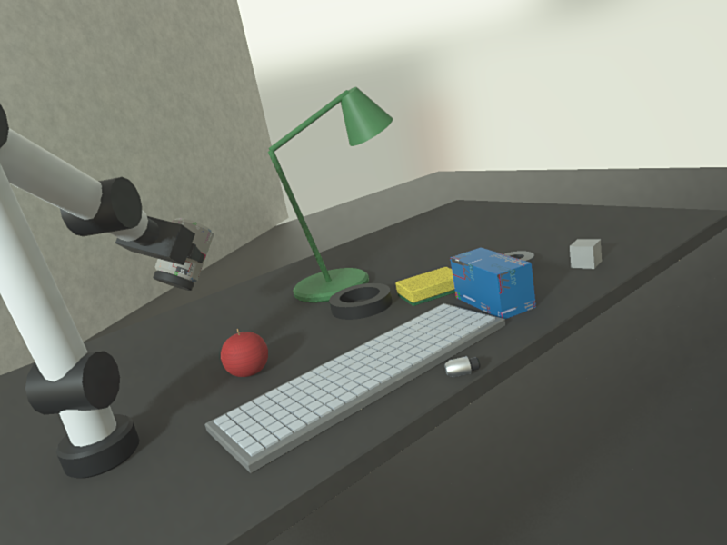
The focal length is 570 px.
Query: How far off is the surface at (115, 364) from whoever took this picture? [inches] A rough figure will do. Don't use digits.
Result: twenty-eight inches
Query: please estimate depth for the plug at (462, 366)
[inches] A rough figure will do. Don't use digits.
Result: twenty-nine inches
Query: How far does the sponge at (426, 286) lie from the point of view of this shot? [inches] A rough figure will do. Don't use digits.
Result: forty inches
